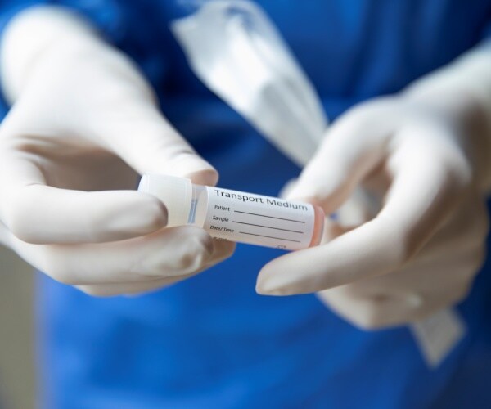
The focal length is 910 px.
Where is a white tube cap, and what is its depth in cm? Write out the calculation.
Location: (170, 195)
Edge pixels: (147, 173), (188, 217)
Span in pixels = √((188 - 147)² + (217 - 173)²) = 60 px
Physical span ≈ 2.1 cm
Depth = focal length · physical span / span in pixels = 910 · 2.1 / 60 = 31.9 cm
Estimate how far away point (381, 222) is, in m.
0.345
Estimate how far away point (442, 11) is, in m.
0.435
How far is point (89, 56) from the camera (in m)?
0.383
